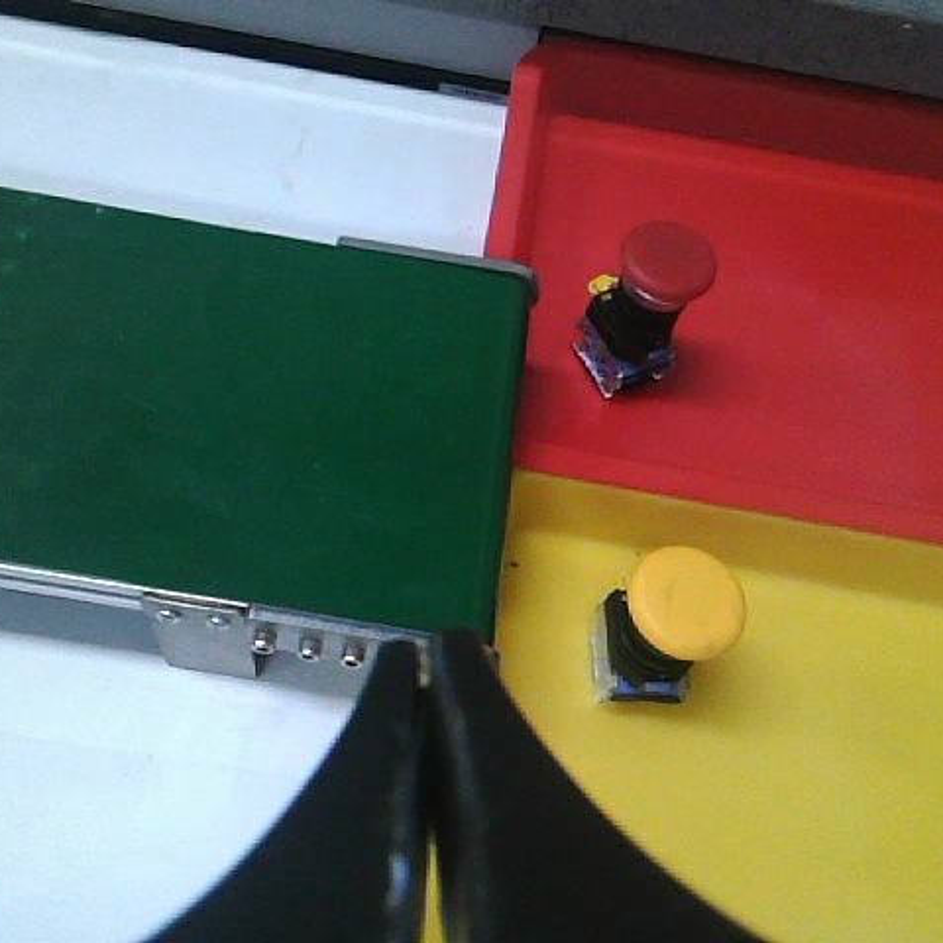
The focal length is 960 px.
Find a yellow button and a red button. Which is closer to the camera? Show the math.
Yellow button: pixel (686, 600), depth ≈ 31.1 cm
Red button: pixel (668, 256), depth ≈ 37.4 cm
Comparison: 31.1 < 37.4
Answer: yellow button
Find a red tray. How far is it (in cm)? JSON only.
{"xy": [861, 382], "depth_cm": 44.6}
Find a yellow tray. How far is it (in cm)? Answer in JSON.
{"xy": [847, 784], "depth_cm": 35.6}
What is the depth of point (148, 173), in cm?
47.3
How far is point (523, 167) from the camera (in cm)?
46.1
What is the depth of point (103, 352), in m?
0.342
